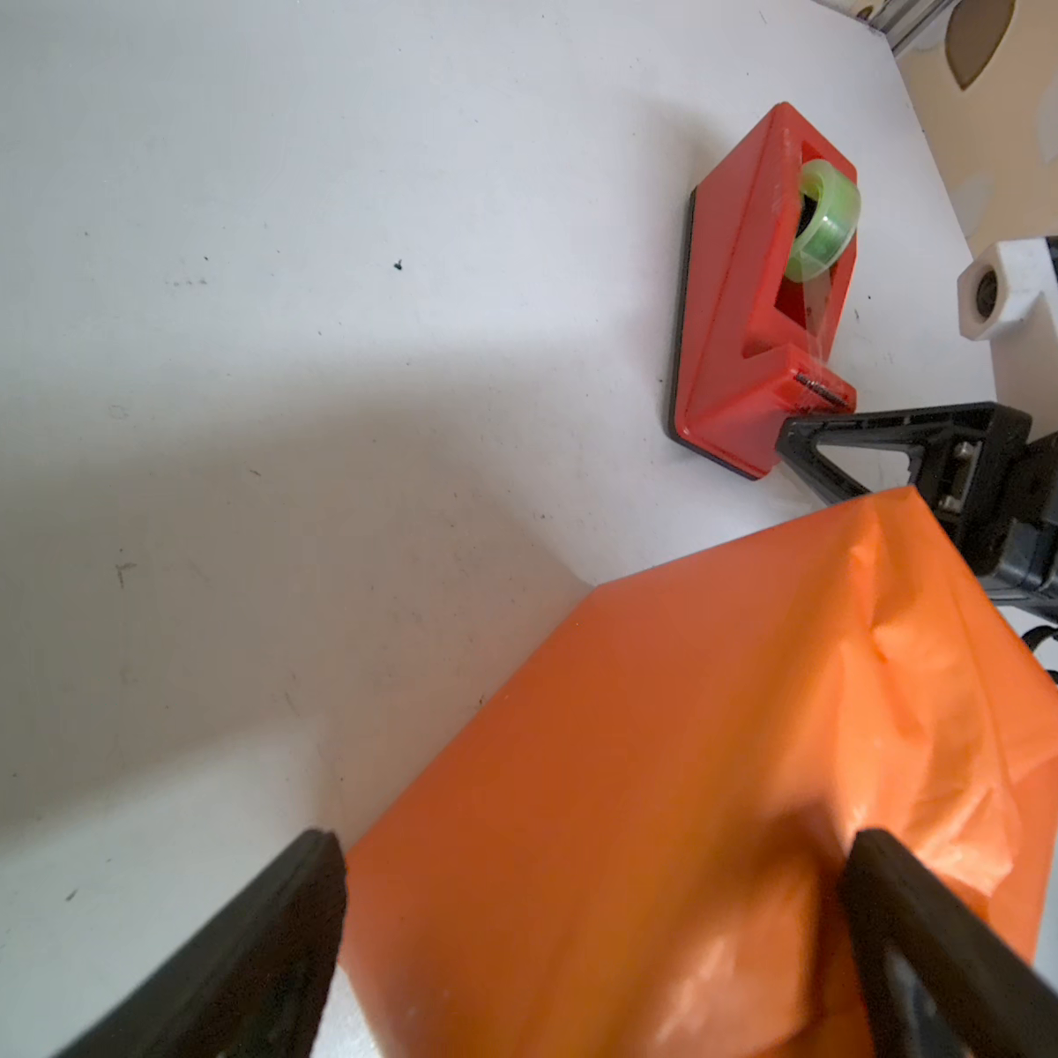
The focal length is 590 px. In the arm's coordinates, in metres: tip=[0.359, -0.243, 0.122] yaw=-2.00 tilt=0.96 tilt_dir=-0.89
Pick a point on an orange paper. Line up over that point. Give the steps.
Orange paper: pixel (714, 778)
Where the gripper would land: (407, 824)
Offset right in the picture ≈ 0.020 m
Offset up in the picture ≈ 0.012 m
Picture right, in the arm's axes = (cos(yaw), sin(yaw)) = (cos(-2.00), sin(-2.00)) = (-0.416, -0.909)
Picture up, in the arm's axes = (-sin(yaw), cos(yaw)) = (0.909, -0.416)
Move = offset right * picture right + offset up * picture up = 0.020 * (-0.416, -0.909) + 0.012 * (0.909, -0.416) = (0.003, -0.023) m
New position = tip + move = (0.359, -0.243) + (0.003, -0.023) = (0.362, -0.266) m
Length of the move = sqrt(0.003^2 + (-0.023)^2) = 0.023 m
Lined up before moving (within 0.02 m)? 0.023 >= 0.02, so no
